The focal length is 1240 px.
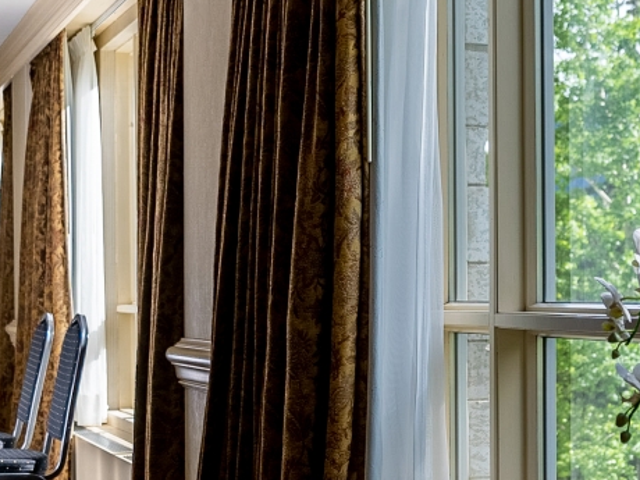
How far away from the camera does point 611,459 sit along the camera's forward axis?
2.54 metres

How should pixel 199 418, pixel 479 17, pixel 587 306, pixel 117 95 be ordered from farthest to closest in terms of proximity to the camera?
pixel 117 95, pixel 199 418, pixel 479 17, pixel 587 306

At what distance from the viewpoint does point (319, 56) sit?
307cm

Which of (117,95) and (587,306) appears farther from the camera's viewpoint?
(117,95)

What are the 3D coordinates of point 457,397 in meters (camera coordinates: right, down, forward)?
(0.36, 0.41, 3.20)

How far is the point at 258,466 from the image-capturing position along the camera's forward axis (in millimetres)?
3315

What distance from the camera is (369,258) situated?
2979 mm

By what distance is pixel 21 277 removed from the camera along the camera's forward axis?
7772 millimetres

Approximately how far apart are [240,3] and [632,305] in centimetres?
182

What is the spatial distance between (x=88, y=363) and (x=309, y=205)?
3989 millimetres

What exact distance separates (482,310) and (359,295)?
311 mm

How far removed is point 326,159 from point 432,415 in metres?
0.67

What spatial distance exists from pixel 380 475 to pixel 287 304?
0.56 m

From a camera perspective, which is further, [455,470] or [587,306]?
[455,470]

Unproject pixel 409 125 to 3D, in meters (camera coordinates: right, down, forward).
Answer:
(0.22, -0.27, 2.98)

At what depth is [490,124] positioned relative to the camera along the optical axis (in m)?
2.86

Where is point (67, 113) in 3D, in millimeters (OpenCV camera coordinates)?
(-1351, -682, 6904)

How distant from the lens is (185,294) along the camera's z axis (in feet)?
14.8

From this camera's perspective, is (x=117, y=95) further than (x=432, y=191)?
Yes

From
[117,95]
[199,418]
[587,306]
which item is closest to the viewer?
[587,306]

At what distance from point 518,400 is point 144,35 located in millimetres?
2865

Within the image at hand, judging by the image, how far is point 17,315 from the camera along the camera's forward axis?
8.00 meters

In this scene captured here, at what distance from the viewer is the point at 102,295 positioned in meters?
6.84
